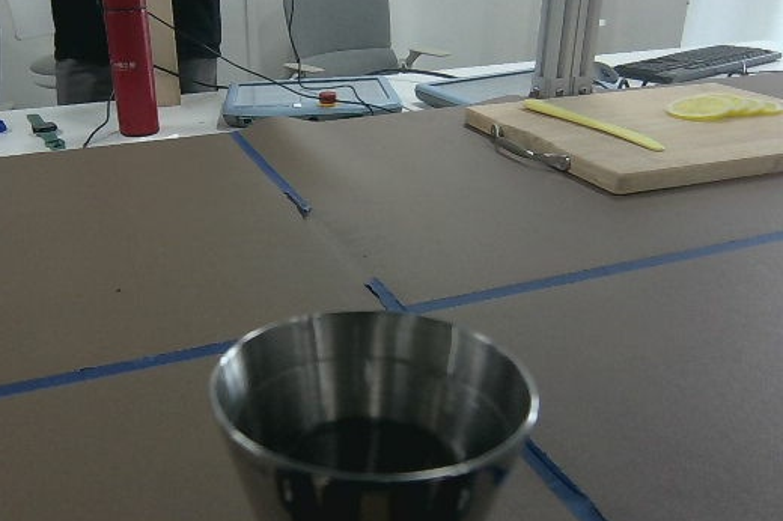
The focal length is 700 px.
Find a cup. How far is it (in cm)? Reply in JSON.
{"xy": [377, 428], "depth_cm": 20.0}
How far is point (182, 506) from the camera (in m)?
0.260
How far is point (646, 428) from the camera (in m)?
0.293
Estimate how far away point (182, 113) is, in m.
1.249
